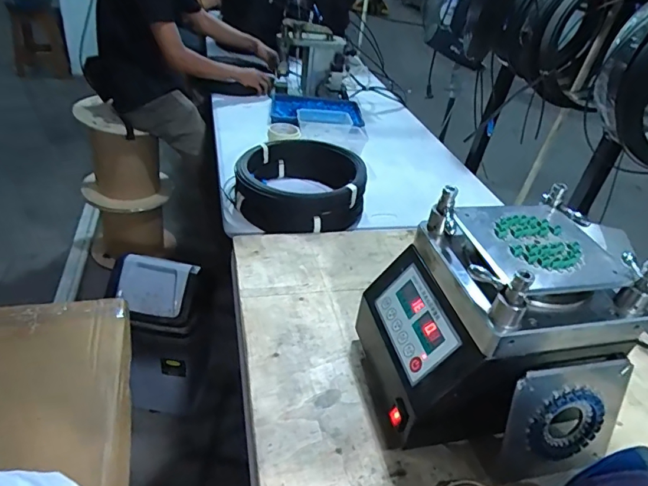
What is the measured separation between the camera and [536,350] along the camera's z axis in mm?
533

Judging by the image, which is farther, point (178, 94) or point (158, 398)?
point (178, 94)

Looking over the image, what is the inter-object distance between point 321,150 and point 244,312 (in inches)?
22.13

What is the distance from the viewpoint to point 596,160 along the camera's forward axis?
1.007m

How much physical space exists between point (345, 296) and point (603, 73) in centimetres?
62.6

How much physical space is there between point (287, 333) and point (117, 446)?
0.344 meters

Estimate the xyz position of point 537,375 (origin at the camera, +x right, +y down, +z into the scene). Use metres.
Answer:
(0.254, 0.157, 0.551)

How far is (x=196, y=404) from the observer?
4.890 ft

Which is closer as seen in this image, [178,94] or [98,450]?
[98,450]

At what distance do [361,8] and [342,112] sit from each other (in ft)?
3.880

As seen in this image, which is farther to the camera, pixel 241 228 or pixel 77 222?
pixel 77 222

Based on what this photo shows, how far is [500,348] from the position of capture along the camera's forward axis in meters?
0.512

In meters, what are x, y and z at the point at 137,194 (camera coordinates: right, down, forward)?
(-0.861, -0.225, 2.148)

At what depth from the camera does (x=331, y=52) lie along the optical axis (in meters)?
1.754

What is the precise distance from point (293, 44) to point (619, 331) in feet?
5.342

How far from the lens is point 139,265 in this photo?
1266 millimetres

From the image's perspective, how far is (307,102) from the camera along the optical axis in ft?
5.526

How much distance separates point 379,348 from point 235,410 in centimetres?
91.8

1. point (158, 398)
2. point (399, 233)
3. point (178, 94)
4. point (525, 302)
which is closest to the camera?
point (525, 302)

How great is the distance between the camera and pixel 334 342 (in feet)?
2.555

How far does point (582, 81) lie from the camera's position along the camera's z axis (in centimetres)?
114.4

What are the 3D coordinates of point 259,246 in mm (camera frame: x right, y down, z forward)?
(-133, 7, 967)

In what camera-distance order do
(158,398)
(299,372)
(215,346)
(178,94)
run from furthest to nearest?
(178,94), (158,398), (215,346), (299,372)
